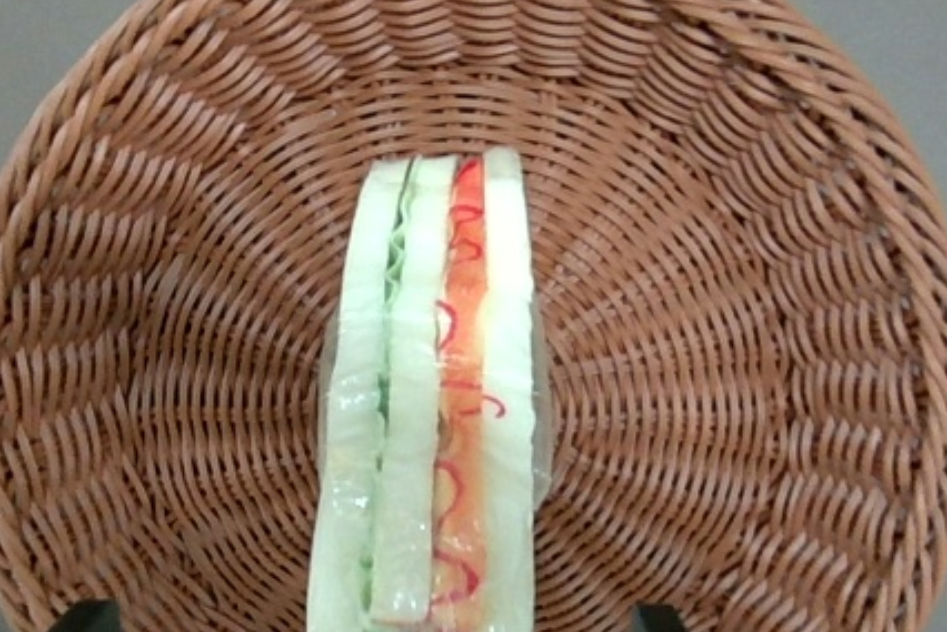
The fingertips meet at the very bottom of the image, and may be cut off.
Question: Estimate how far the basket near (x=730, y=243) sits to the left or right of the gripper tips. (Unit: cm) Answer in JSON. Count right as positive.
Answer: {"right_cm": 10.4}

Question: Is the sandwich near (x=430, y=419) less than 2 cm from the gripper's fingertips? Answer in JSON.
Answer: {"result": false}

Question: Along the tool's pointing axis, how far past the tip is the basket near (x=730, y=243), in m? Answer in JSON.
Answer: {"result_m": 0.125}

